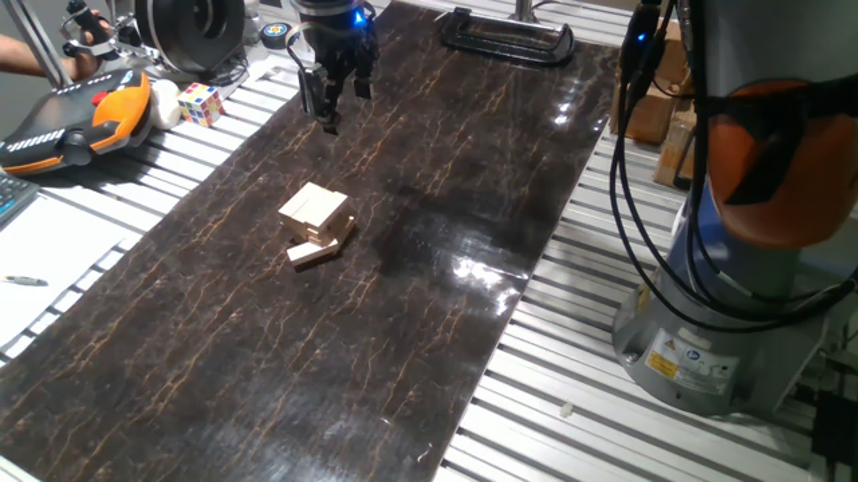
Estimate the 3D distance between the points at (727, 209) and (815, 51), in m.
0.134
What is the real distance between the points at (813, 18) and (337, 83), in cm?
50.4
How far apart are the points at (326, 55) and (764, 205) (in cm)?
49.6
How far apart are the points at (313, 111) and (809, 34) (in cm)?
52.1
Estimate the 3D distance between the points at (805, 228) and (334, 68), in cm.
52.9
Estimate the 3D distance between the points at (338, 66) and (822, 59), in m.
0.510
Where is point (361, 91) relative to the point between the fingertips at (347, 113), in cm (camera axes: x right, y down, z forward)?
1.6, -3.4, 2.2
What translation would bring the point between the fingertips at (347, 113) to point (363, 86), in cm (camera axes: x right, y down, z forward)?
2.1, -3.9, 1.2
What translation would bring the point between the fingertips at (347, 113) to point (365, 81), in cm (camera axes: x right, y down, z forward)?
2.3, -4.5, 0.4
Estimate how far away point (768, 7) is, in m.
0.439
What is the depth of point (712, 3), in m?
0.471
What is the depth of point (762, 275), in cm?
54.1
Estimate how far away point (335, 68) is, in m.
0.754
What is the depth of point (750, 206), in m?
0.495
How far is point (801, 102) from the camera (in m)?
0.451
